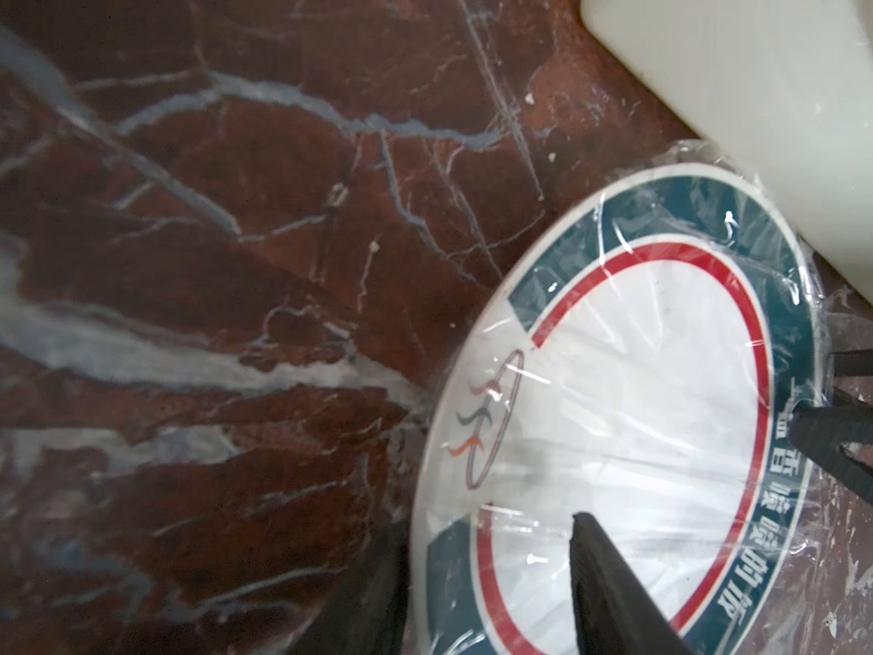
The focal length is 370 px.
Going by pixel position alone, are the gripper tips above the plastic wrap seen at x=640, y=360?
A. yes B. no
B
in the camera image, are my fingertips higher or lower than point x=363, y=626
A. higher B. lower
A
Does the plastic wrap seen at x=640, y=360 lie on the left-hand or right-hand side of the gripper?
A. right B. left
A
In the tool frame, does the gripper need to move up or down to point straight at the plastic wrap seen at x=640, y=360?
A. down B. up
B
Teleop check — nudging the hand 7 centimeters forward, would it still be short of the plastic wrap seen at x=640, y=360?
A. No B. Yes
A
